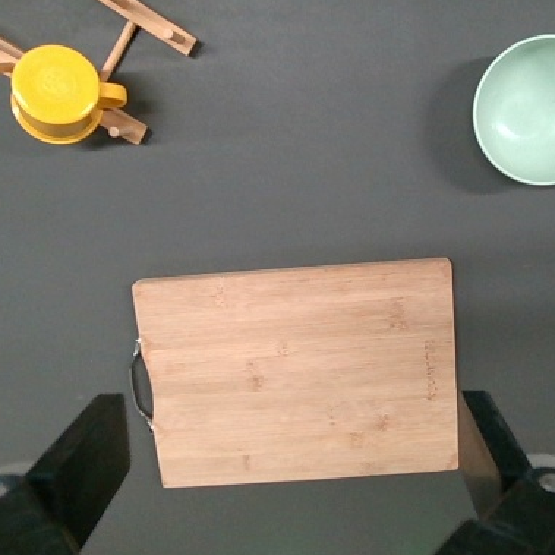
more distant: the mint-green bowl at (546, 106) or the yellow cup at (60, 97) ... mint-green bowl
